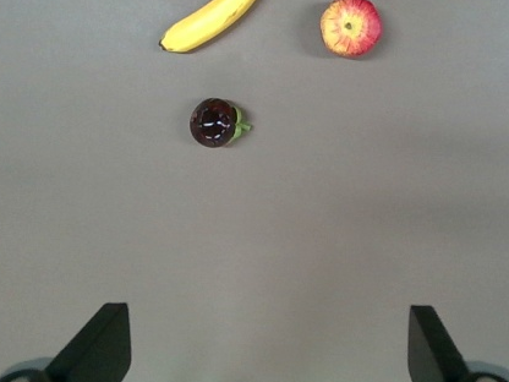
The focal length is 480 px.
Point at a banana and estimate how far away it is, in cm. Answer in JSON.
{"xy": [201, 26], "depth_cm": 57.5}
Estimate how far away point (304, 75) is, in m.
0.618
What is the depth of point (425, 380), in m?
0.132
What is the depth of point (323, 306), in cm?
67.8
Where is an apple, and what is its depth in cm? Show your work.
Location: (350, 22)
Edges: (321, 26), (381, 26)
Apparent size = 381 - 321 = 60 px
Physical size ≈ 6.9 cm
Depth = focal length × physical size / apparent size = 480 × 6.9 / 60 = 55.2 cm
